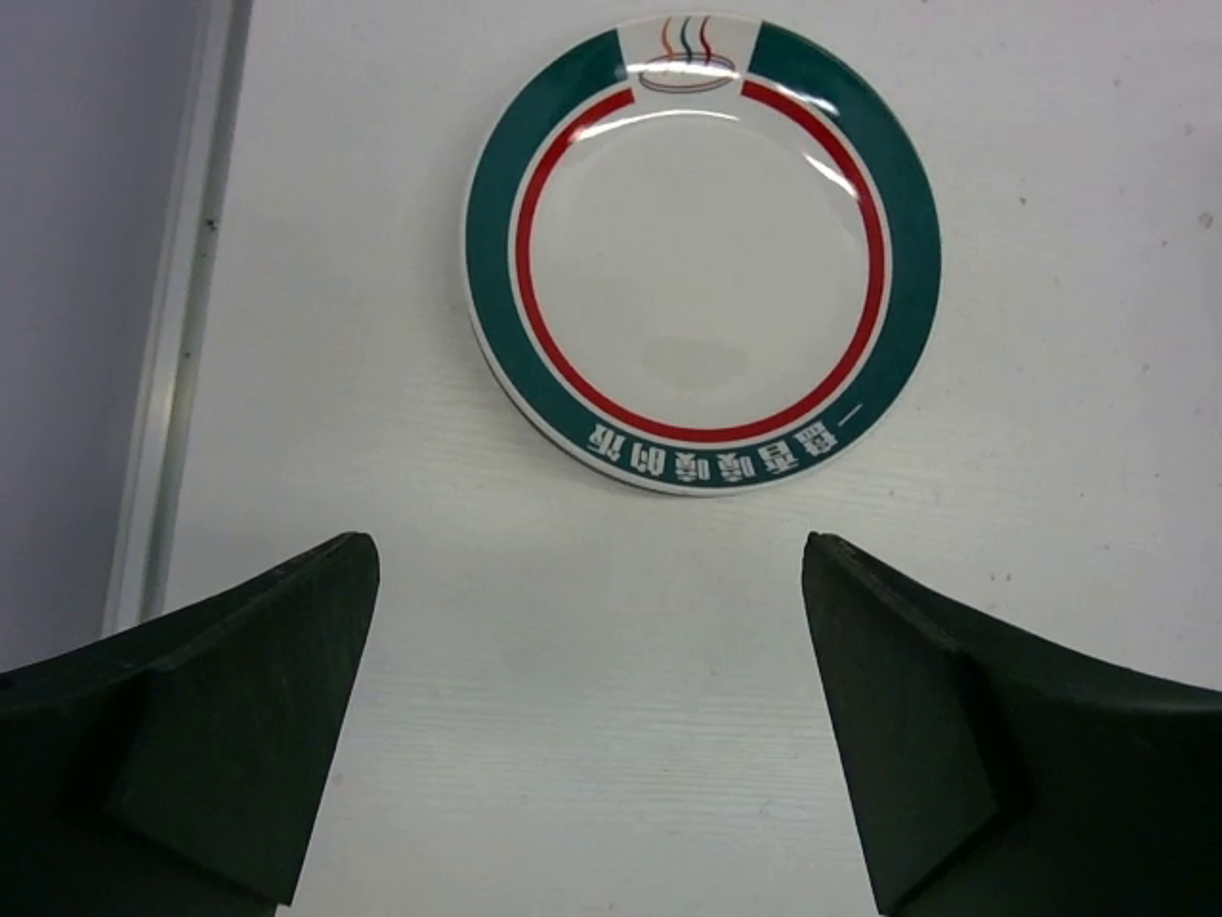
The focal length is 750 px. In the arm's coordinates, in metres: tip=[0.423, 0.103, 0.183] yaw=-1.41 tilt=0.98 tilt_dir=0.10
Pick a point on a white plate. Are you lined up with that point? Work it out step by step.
White plate: pixel (701, 230)
Going straight down, the gripper lands at: (563, 545)
Offset right in the image ≈ 0.060 m
Offset up in the image ≈ 0.138 m
Image right, in the arm's axes = (cos(yaw), sin(yaw)) = (cos(-1.41), sin(-1.41)) = (0.160, -0.987)
Image up, in the arm's axes = (-sin(yaw), cos(yaw)) = (0.987, 0.160)
Move = offset right × image right + offset up × image up = 0.060 × (0.160, -0.987) + 0.138 × (0.987, 0.160) = (0.146, -0.037) m
Target = tip + move = (0.423, 0.103) + (0.146, -0.037) = (0.569, 0.066) m
Length of the move = √(0.146² + (-0.037)²) = 0.151 m
Lined up (within 0.02 m)? 0.151 ≥ 0.02, so no
